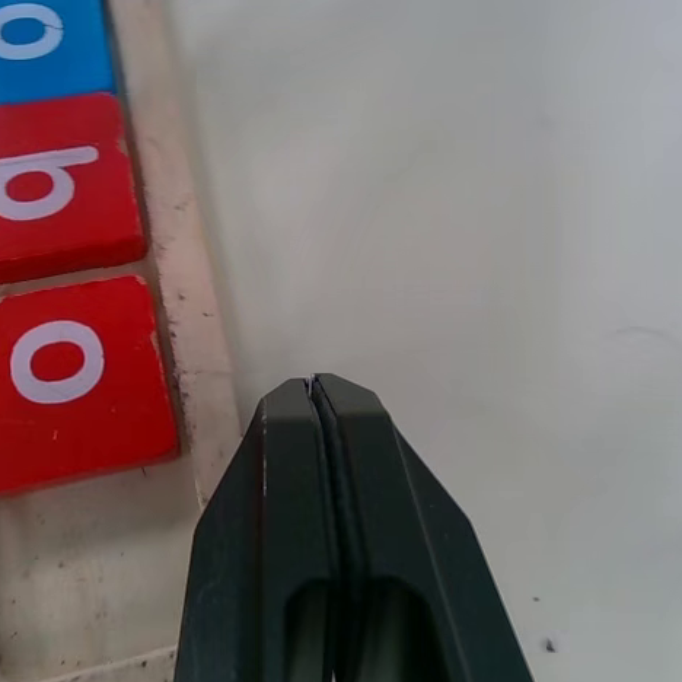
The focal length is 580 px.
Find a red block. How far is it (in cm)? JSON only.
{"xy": [61, 370], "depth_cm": 9.3}
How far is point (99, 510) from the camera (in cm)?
9.5
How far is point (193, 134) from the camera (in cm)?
11.7
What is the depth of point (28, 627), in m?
0.090
